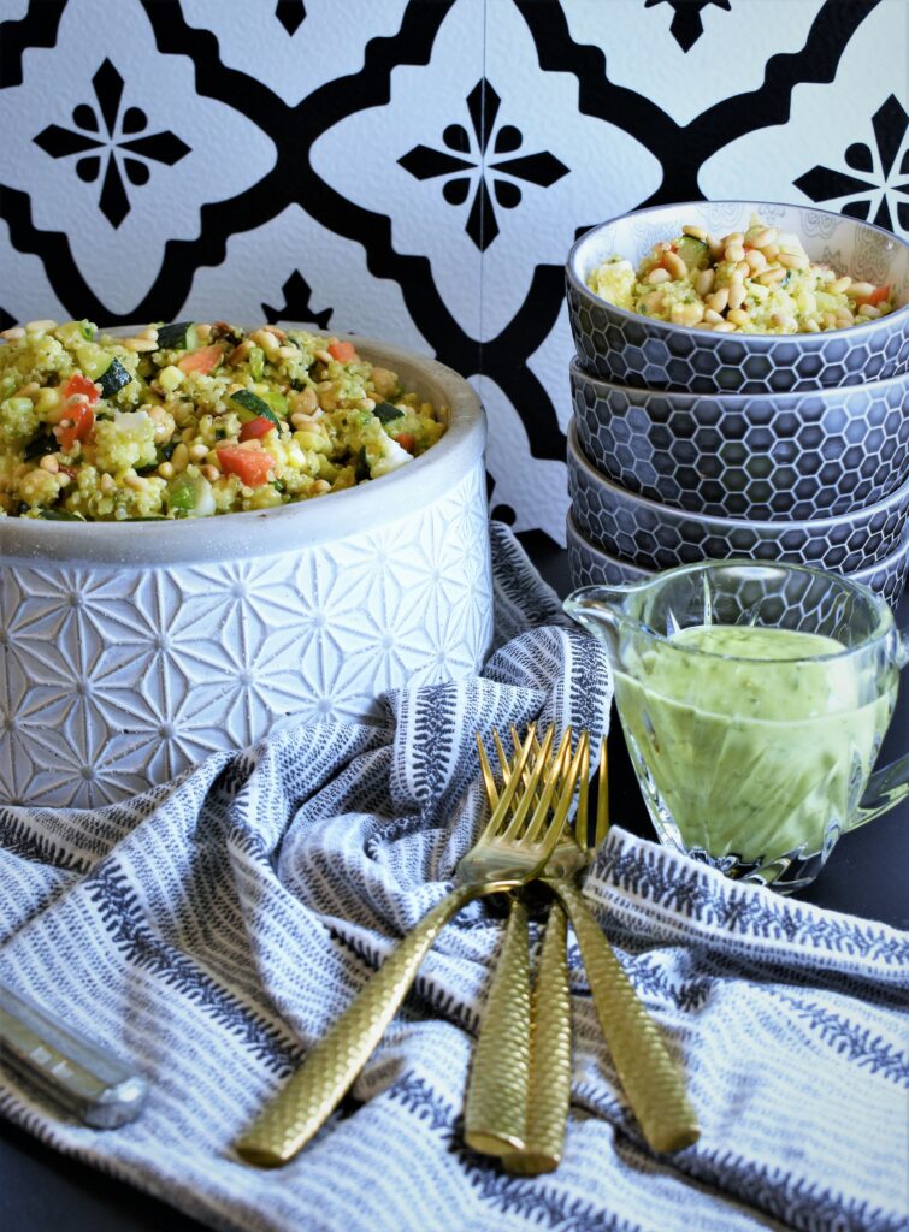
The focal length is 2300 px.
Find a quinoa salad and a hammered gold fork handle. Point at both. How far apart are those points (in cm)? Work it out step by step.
Quinoa salad: at (741, 286), depth ≈ 93.3 cm
Hammered gold fork handle: at (632, 1034), depth ≈ 74.6 cm
Gap across the image ≈ 27.5 cm
Depth gap = 93.3 − 74.6 = 18.7 cm
Distance = √(gap across the image² + depth gap²) = √(27.5² + 18.7²) = 33.3 cm
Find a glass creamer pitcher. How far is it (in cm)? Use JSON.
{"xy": [753, 709], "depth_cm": 80.6}
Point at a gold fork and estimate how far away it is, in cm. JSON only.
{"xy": [396, 973], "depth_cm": 76.5}
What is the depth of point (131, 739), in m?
0.870
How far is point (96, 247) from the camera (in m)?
1.093
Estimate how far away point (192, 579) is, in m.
0.844
